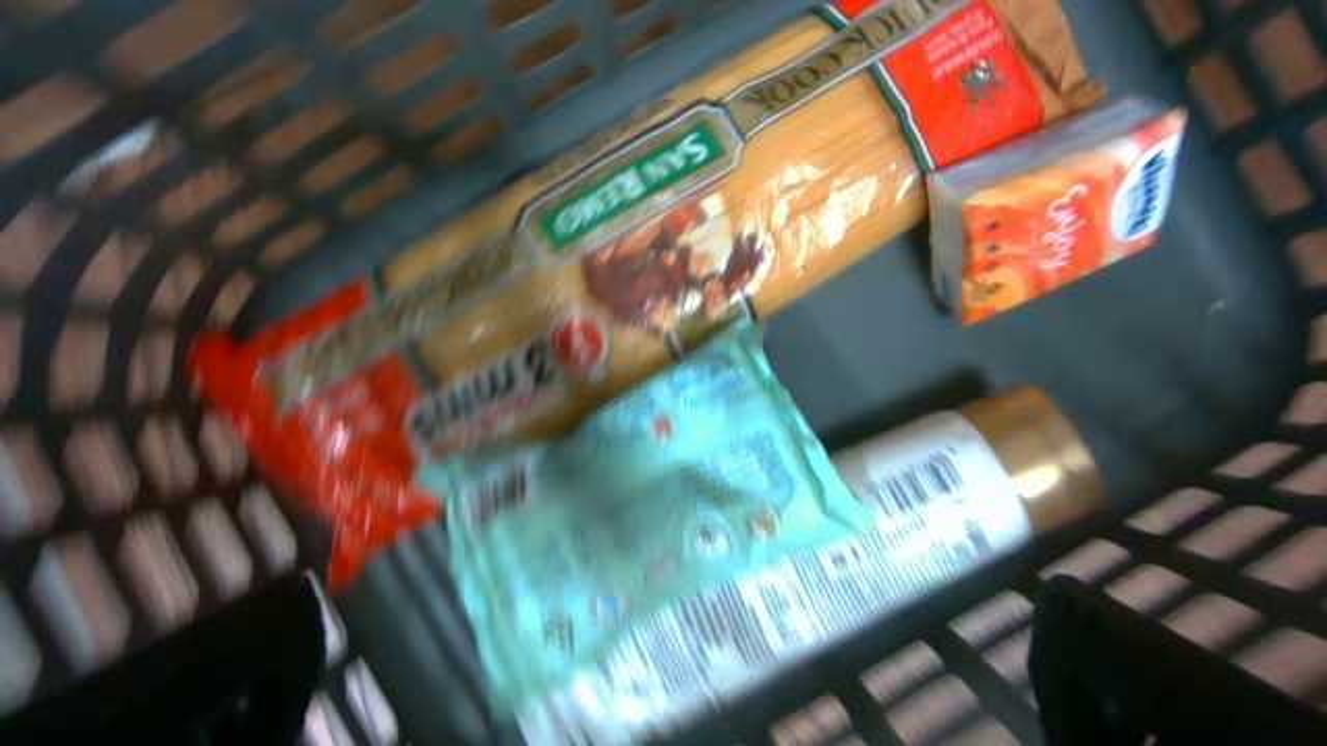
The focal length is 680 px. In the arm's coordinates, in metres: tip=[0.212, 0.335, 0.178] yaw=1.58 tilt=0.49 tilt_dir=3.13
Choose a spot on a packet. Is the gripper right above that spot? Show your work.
Packet: at (610, 519)
Where the gripper would land: (658, 497)
Gap right in the picture ≈ -0.015 m
Gap up in the picture ≈ -0.007 m
Picture right, in the arm's axes = (cos(yaw), sin(yaw)) = (cos(1.58), sin(1.58)) = (-0.009, 1.000)
Picture up, in the arm's axes = (-sin(yaw), cos(yaw)) = (-1.000, -0.009)
Move = gap right × picture right + gap up × picture up = -0.015 × (-0.009, 1.000) + (-0.007) × (-1.000, -0.009) = (0.007, -0.015) m
New position = tip + move = (0.212, 0.335) + (0.007, -0.015) = (0.219, 0.320) m
Distance to move = √(0.007² + (-0.015)²) = 0.017 m
Lined up (within 0.02 m)? 0.017 < 0.02, so yes
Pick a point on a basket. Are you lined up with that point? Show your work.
Basket: at (343, 115)
Where the gripper would land: (658, 497)
Gap right in the picture ≈ -0.087 m
Gap up in the picture ≈ 0.107 m
Picture right, in the arm's axes = (cos(yaw), sin(yaw)) = (cos(1.58), sin(1.58)) = (-0.009, 1.000)
Picture up, in the arm's axes = (-sin(yaw), cos(yaw)) = (-1.000, -0.009)
Move = gap right × picture right + gap up × picture up = -0.087 × (-0.009, 1.000) + 0.107 × (-1.000, -0.009) = (-0.106, -0.088) m
New position = tip + move = (0.212, 0.335) + (-0.106, -0.088) = (0.106, 0.247) m
Distance to move = √((-0.106)² + (-0.088)²) = 0.138 m
Lined up (within 0.02 m)? 0.138 ≥ 0.02, so no
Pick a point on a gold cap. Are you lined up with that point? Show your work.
Gold cap: at (1029, 434)
Where the gripper would land: (658, 497)
Gap right in the picture ≈ 0.119 m
Gap up in the picture ≈ 0.021 m
Picture right, in the arm's axes = (cos(yaw), sin(yaw)) = (cos(1.58), sin(1.58)) = (-0.009, 1.000)
Picture up, in the arm's axes = (-sin(yaw), cos(yaw)) = (-1.000, -0.009)
Move = gap right × picture right + gap up × picture up = 0.119 × (-0.009, 1.000) + 0.021 × (-1.000, -0.009) = (-0.022, 0.119) m
New position = tip + move = (0.212, 0.335) + (-0.022, 0.119) = (0.190, 0.454) m
Distance to move = √((-0.022)² + 0.119²) = 0.121 m
Lined up (within 0.02 m)? 0.121 ≥ 0.02, so no
